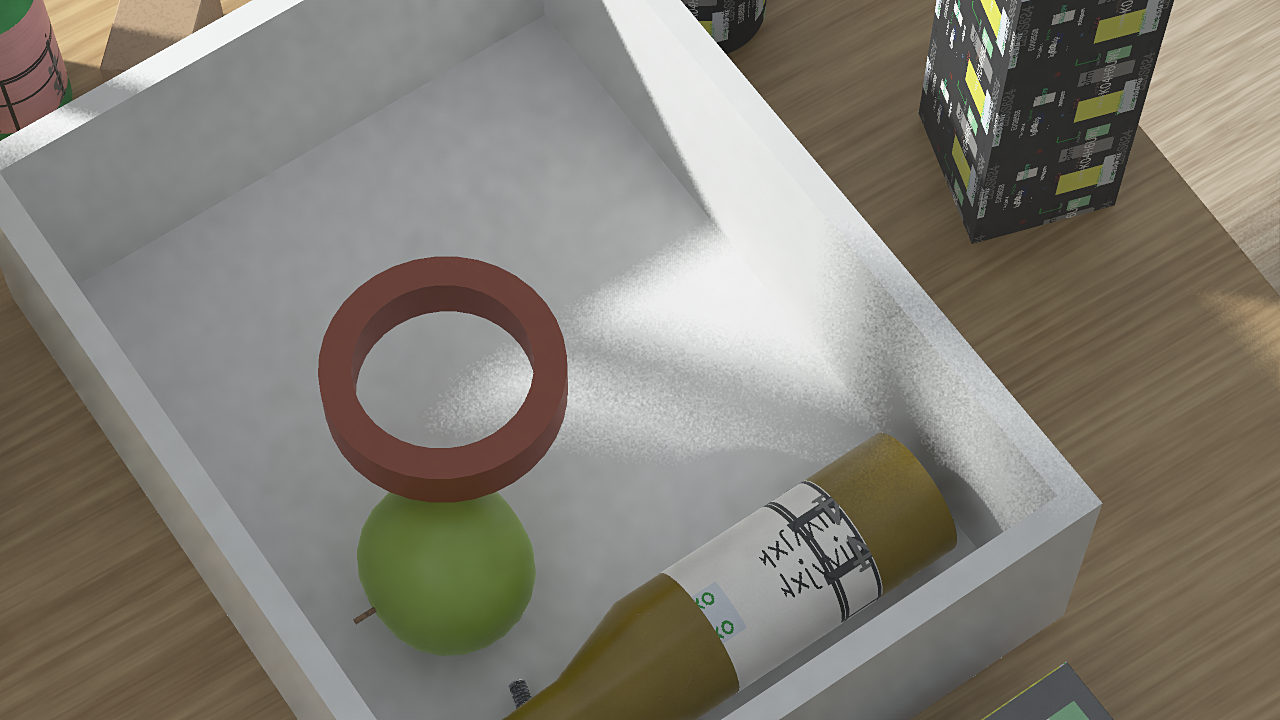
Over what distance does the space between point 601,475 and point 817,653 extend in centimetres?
12.7

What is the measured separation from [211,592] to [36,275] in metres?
0.164

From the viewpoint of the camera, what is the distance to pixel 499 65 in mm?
1389

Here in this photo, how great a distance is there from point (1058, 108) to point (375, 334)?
1.021 feet

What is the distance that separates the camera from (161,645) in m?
1.258

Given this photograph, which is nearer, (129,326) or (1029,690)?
(1029,690)

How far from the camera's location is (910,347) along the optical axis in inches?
47.73

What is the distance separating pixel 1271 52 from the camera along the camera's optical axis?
217.9cm

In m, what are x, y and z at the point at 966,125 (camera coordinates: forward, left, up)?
(1.300, -0.147, 0.105)

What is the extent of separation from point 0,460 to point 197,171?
15.8 centimetres

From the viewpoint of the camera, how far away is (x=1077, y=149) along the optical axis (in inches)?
50.98

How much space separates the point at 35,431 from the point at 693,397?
0.297 m

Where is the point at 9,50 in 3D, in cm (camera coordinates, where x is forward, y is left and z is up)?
(130.2, 28.4, 13.9)

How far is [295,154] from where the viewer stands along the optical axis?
4.471 ft

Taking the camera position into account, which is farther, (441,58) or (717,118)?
(441,58)

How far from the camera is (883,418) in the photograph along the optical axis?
129.0 cm

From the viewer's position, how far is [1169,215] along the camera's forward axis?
135.4 cm

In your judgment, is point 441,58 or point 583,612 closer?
point 583,612

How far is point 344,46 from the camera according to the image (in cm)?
131.5

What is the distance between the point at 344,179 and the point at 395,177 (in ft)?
0.079

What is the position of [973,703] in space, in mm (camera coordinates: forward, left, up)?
(1246, -144, -148)
